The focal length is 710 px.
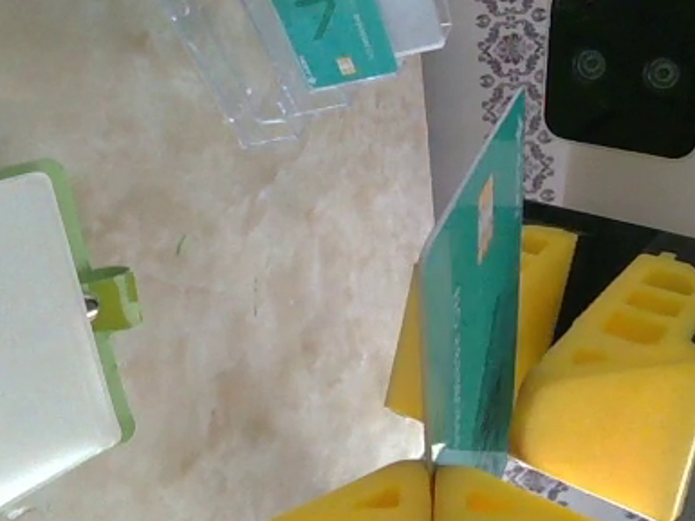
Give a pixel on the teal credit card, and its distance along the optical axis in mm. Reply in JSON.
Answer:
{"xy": [475, 292], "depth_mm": 104}

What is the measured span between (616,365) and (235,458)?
297 millimetres

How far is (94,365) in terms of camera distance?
259 mm

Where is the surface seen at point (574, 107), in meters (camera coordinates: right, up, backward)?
(0.059, 0.040, -0.180)

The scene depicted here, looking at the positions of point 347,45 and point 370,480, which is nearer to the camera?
point 370,480

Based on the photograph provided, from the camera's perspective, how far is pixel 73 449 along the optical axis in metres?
0.248

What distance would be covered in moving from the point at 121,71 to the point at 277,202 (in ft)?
0.439

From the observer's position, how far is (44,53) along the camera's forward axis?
10.67 inches

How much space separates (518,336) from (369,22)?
26.1 cm

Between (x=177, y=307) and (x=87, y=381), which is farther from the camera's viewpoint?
(x=177, y=307)

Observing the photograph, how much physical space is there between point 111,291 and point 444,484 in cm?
18.9

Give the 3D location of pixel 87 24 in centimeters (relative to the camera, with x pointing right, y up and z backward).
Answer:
(-10.2, 9.4, -29.0)

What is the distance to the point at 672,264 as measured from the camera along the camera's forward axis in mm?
150

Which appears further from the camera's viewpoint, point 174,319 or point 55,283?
point 174,319

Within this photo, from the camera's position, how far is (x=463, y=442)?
10.2 cm

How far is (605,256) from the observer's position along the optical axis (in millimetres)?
177

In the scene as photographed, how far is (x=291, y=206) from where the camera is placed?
435mm

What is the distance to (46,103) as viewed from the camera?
0.892 feet
